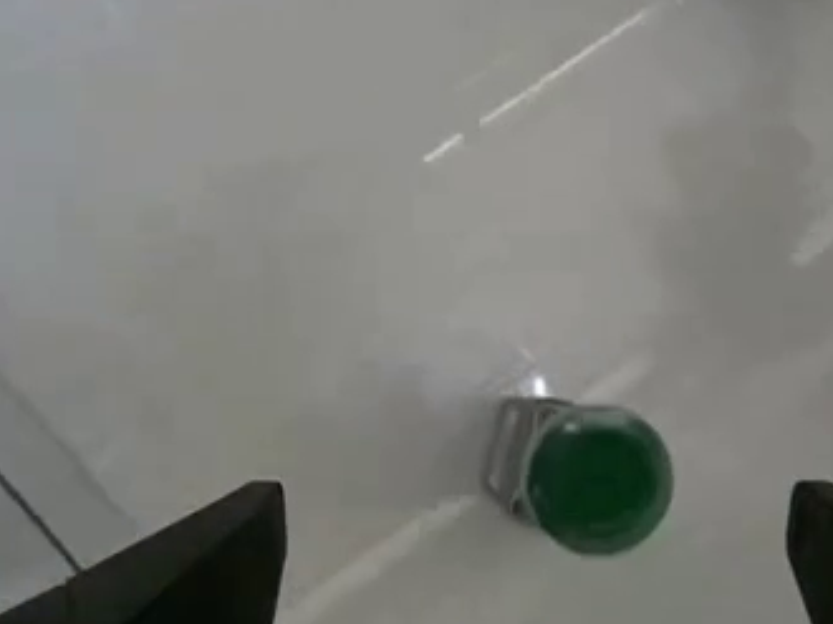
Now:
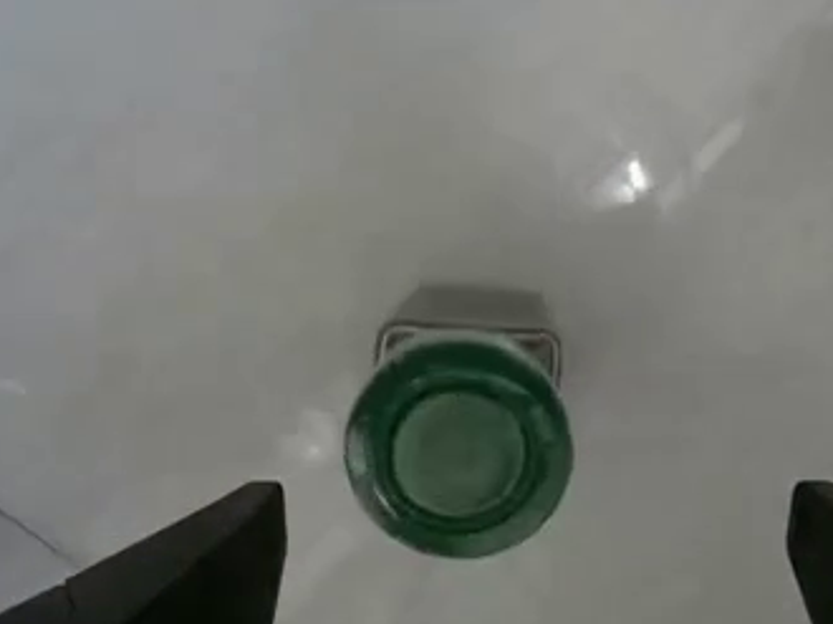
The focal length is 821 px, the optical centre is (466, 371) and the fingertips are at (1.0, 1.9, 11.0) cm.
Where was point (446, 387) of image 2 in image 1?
[593, 436]
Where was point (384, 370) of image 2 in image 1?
[550, 432]
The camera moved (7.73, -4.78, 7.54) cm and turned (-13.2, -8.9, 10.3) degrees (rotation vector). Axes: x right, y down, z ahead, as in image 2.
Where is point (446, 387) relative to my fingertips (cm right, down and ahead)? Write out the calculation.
Match in image 1: (593, 436)
Lens distortion: small
Without the rotation = (593, 436) rotated by (13.2, 8.9, -10.3) degrees = (723, 208)
Shift in x = 723 - 446 = 277 px
Pixels from centre = 723 - 466 = 257 px
Depth = (focal length × move right - pixels from centre × move ahead) / shift = (821 × 7.73 - 257 × 7.54) / 277 = (6346.33 - 1937.78) / 277 = 4408.55 / 277 = 15.9 cm
Right of the camera = (x - centre x) × depth / focal length = (446 - 466) × 15.9 / 821 = -0.4 cm
Down from the camera = (y - centre y) × depth / focal length = (387 - 371) × 15.9 / 821 = 0.3 cm
From the fingertips = (right, down, depth) - fingertips = (-0.4, 0.3, 15.9) - (1.0, 1.9, 11.0) = (-1.4, -1.6, 4.9) cm
Would closing now pinch that exact spot? no
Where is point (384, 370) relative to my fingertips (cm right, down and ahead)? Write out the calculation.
Match in image 1: (550, 432)
Lens distortion: small
Without the rotation = (550, 432) rotated by (13.2, 8.9, -10.3) degrees = (676, 213)
Shift in x = 676 - 384 = 292 px
Pixels from centre = 676 - 466 = 210 px
Depth = (focal length × move right - pixels from centre × move ahead) / shift = (821 × 7.73 - 210 × 7.54) / 292 = (6346.33 - 1583.4) / 292 = 4762.93 / 292 = 16.3 cm
Right of the camera = (x - centre x) × depth / focal length = (384 - 466) × 16.3 / 821 = -1.6 cm
Down from the camera = (y - centre y) × depth / focal length = (370 - 371) × 16.3 / 821 = 0.0 cm
From the fingertips = (right, down, depth) - fingertips = (-1.6, 0.0, 16.3) - (1.0, 1.9, 11.0) = (-2.6, -1.9, 5.3) cm
Would closing now pinch that exact spot? no
